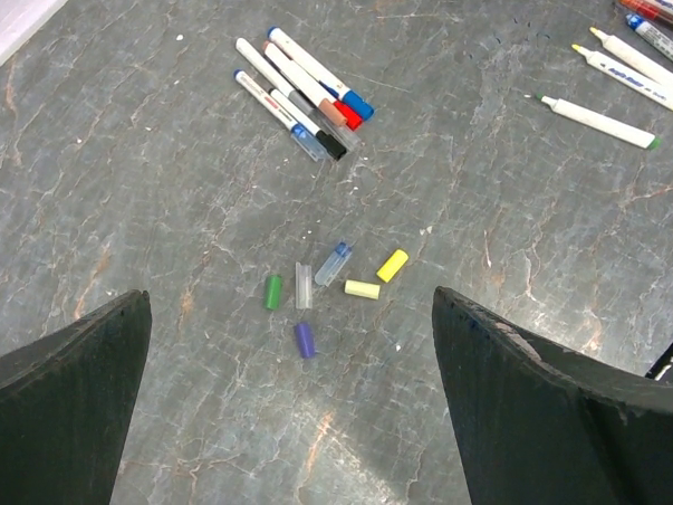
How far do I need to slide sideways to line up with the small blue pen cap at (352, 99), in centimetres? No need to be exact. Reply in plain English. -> The off-center distance of the small blue pen cap at (352, 99) from the gripper centerline is 6 centimetres to the right.
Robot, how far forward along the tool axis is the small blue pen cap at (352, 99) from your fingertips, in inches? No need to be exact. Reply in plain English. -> Projected onto the approach axis, the distance from the fingertips to the small blue pen cap at (352, 99) comes to 13 inches.
